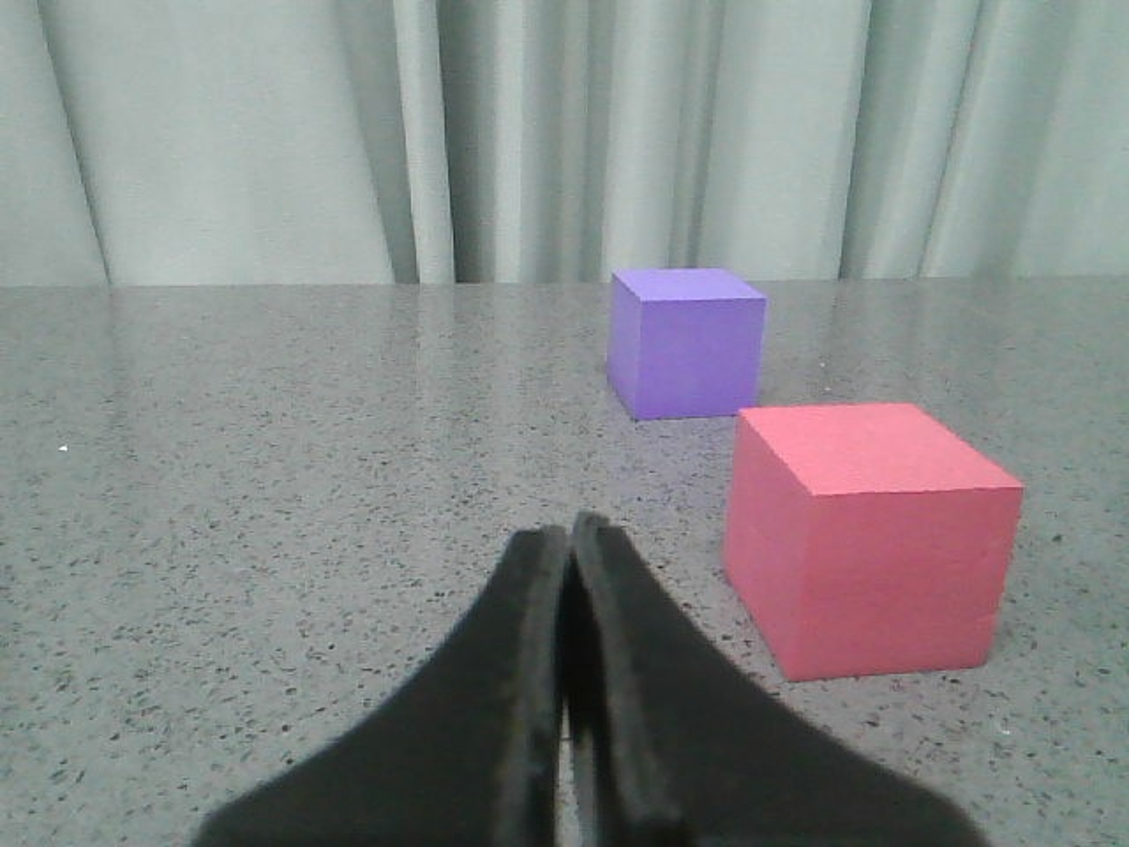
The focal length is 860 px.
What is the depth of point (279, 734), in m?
0.220
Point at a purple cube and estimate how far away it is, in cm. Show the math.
Position in the image: (687, 341)
Opposite edges: (609, 344), (761, 344)
Span in the image = 761 − 609 = 152 px
Actual span ≈ 7.8 cm
Depth = focal length × actual span ÷ span in the image = 860 × 7.8 ÷ 152 = 44.1 cm
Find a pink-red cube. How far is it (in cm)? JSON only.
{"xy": [870, 533], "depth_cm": 22.9}
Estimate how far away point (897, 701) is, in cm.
23.6
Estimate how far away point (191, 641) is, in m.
0.253
